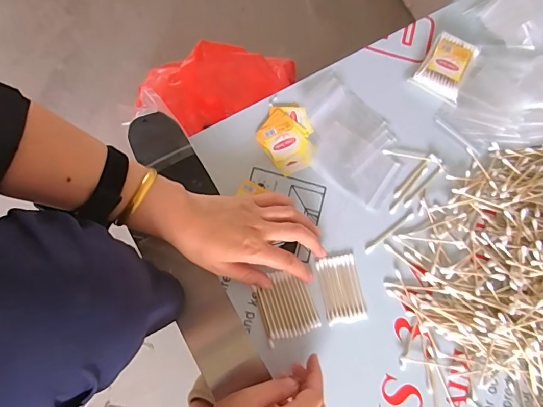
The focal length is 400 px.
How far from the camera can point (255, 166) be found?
1.548 ft

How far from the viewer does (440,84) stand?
49.6 centimetres

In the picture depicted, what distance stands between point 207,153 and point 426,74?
28.8cm

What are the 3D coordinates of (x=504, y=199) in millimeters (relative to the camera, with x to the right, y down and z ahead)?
(268, -4, 460)

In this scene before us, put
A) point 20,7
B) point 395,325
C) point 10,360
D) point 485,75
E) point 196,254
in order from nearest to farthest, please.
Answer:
point 10,360
point 196,254
point 395,325
point 485,75
point 20,7

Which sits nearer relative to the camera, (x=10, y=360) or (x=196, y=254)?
(x=10, y=360)

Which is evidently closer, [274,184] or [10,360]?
[10,360]

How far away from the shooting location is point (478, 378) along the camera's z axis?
16.94 inches

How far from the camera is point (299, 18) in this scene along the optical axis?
3.335ft

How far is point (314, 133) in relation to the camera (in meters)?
0.481

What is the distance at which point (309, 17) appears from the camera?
3.377 ft

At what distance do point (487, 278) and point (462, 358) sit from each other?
93 mm

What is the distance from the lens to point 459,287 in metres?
0.451

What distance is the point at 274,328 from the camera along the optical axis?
1.425 ft

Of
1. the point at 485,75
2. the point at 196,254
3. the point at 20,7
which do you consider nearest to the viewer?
the point at 196,254

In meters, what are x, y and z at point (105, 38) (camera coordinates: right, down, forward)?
(-0.409, -0.406, 0.986)

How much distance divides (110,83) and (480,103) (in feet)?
2.603

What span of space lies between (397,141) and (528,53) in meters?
0.204

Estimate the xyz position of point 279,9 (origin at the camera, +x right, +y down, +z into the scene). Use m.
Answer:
(0.021, -0.487, 1.006)

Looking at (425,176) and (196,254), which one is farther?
(425,176)

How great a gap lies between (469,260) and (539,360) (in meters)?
0.124

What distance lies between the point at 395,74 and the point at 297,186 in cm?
19.4

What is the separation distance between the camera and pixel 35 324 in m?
0.214
